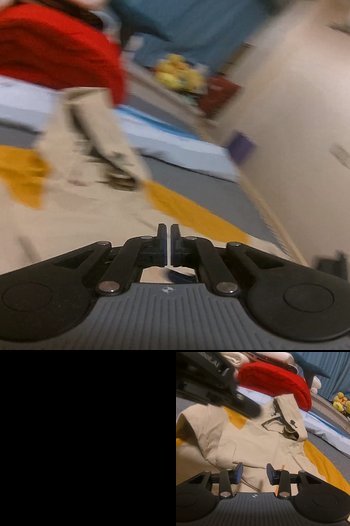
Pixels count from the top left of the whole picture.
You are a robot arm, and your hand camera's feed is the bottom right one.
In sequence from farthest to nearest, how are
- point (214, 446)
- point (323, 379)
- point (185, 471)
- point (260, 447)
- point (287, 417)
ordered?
point (323, 379) > point (287, 417) > point (260, 447) > point (214, 446) > point (185, 471)

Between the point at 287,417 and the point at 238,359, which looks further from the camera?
the point at 238,359

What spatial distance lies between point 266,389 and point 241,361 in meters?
0.344

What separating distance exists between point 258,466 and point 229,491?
0.203 metres

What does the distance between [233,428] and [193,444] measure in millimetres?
142

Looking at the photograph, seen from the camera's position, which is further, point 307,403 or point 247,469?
point 307,403

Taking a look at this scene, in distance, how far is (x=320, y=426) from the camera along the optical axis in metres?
0.570

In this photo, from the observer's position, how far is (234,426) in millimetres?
333

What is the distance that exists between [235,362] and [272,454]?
80.1 centimetres

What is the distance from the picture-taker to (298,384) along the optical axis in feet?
1.826

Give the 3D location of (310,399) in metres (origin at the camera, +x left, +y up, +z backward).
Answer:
(-0.345, 0.285, -0.620)

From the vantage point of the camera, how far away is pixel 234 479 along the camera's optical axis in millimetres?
88

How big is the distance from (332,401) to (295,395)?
1.388 m

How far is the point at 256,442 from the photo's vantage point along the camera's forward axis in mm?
316

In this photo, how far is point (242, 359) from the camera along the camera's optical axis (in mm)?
606

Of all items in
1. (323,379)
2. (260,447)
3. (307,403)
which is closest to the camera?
(260,447)

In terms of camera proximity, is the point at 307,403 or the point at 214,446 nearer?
the point at 214,446

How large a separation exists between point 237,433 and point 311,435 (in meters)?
0.401

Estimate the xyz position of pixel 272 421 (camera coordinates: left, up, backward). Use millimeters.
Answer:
(-42, 76, -418)

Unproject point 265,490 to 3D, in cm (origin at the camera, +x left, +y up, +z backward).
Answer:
(-0.8, -11.9, -21.2)

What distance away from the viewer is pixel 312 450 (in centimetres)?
38.9

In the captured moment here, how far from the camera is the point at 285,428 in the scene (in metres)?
0.403

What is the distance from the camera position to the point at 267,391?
65.5 cm
